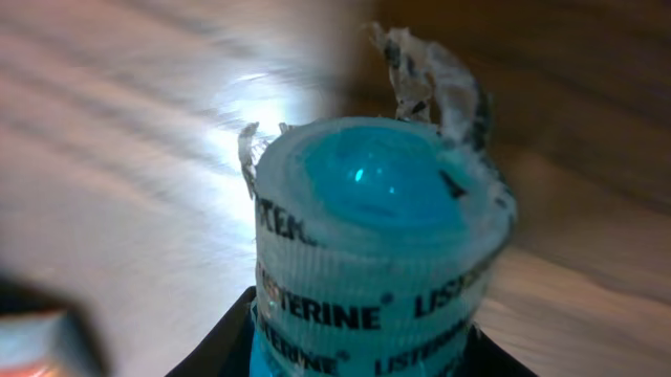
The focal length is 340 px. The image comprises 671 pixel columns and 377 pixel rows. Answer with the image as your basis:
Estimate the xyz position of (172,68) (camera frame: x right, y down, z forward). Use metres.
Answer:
(-0.036, -0.027, 0.076)

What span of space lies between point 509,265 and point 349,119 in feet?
0.207

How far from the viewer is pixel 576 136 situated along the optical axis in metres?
0.073

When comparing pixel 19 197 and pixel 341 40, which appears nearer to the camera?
pixel 341 40

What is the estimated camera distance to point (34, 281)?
13.3 cm

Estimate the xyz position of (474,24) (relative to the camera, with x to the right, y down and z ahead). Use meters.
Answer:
(0.027, -0.031, 0.064)

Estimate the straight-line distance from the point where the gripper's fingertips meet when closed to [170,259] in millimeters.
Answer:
59

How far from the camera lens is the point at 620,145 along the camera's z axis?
0.073 metres

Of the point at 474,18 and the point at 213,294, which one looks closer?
the point at 474,18

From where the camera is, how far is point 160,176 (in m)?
0.094

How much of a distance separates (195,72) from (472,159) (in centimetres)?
6.4

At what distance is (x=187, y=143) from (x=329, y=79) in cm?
4.1

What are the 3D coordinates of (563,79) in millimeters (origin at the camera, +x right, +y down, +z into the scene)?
(46, -22, 67)

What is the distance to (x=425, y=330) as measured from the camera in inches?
2.24

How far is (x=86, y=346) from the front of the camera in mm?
151

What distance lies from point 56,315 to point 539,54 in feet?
0.613

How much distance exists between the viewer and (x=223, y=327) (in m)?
0.071

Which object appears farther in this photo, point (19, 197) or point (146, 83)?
point (19, 197)

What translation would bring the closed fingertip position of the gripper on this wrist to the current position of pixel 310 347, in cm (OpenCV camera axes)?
(-0.3, -0.8, -3.8)

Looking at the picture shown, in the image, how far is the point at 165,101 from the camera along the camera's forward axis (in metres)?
0.081

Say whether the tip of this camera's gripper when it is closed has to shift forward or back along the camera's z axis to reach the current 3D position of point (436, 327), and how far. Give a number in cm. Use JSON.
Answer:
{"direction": "back", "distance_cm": 3.7}

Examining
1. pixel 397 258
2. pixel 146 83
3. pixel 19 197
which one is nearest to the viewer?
pixel 397 258

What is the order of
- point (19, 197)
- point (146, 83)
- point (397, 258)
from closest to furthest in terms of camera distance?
1. point (397, 258)
2. point (146, 83)
3. point (19, 197)

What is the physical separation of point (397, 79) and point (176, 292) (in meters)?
0.109

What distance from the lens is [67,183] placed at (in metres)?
0.101

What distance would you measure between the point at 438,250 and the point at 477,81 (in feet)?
0.121

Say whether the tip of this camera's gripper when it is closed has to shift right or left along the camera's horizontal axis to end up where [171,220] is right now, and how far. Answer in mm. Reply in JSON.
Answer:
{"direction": "left", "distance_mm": 49}
